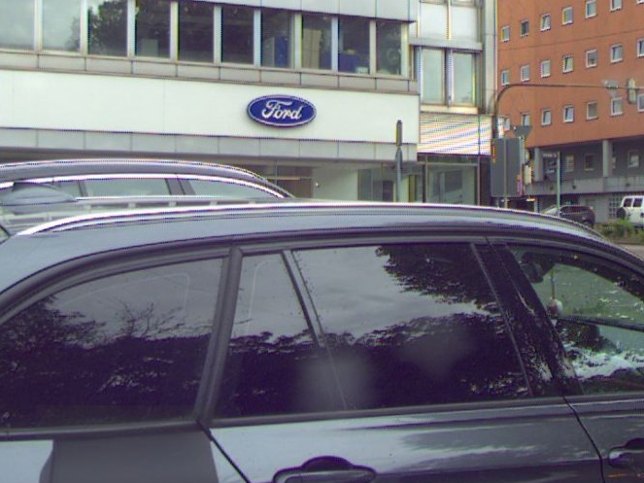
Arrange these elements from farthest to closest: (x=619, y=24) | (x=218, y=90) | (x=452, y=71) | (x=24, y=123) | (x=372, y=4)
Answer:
(x=619, y=24)
(x=452, y=71)
(x=372, y=4)
(x=218, y=90)
(x=24, y=123)

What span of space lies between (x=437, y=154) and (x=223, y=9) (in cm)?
900

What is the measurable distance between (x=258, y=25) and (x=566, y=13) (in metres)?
56.1

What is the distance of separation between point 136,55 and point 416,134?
892cm

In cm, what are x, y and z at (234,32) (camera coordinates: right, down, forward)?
(-312, -713, 3344)

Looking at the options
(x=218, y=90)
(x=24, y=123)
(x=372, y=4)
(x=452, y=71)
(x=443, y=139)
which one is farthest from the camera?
(x=452, y=71)

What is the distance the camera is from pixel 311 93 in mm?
27460

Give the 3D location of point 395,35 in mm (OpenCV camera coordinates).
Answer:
(2204, -6000, 28929)

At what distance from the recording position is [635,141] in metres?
77.2

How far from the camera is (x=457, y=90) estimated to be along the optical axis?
117 feet

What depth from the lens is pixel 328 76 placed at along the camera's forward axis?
1091 inches

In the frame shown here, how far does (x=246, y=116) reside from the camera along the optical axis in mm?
26616

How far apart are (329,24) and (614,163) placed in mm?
56504

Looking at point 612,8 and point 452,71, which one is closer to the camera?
point 452,71

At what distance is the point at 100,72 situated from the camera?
81.1ft

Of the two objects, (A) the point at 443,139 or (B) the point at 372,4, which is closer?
(B) the point at 372,4

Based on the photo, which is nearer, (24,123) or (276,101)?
(24,123)

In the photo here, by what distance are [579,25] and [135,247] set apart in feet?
265

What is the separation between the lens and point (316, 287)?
3158mm

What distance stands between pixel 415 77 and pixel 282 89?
26.2ft

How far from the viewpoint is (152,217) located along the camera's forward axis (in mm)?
2159

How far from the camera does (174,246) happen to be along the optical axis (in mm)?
2137

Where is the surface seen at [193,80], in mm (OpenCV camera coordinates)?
(-3541, -4257, 25902)
